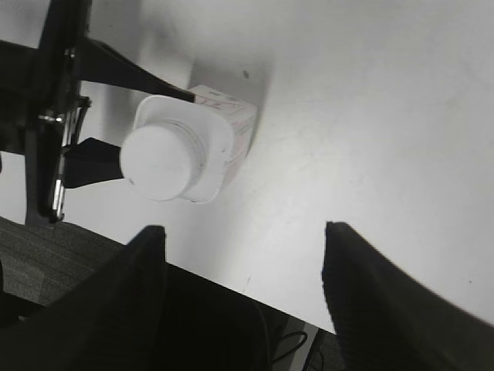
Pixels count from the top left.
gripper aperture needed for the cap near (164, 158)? 0.039 metres
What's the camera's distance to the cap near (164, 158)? 0.186 metres
